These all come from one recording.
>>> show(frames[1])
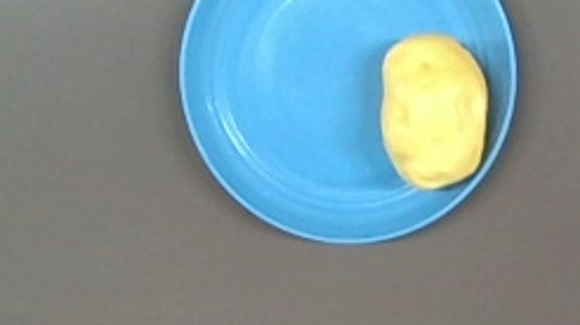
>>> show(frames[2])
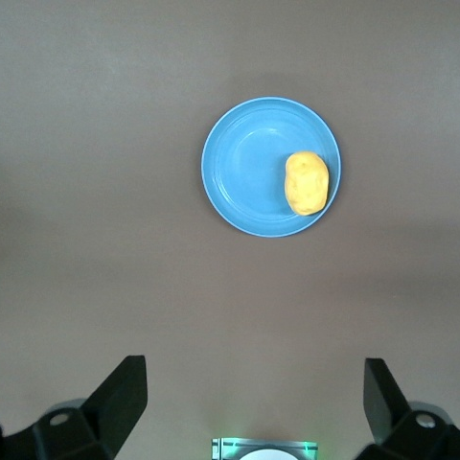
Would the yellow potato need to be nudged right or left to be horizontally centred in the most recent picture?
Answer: left
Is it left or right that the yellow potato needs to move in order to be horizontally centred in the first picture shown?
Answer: left
